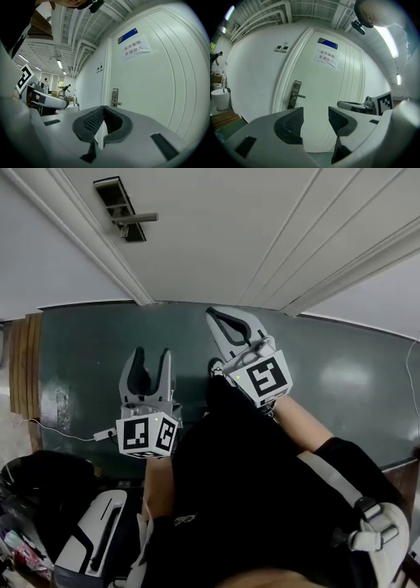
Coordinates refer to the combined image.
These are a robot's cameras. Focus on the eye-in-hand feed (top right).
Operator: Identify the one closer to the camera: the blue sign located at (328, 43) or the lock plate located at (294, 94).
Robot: The lock plate.
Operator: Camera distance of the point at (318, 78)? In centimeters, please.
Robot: 52.0 centimeters, roughly.
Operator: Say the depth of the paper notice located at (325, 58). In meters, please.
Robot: Looks like 0.552 meters.
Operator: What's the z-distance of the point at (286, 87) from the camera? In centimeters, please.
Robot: Estimated at 46.7 centimeters.
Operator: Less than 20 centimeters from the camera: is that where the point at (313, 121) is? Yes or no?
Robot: No.
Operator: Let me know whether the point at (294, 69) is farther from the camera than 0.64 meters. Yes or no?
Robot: No.
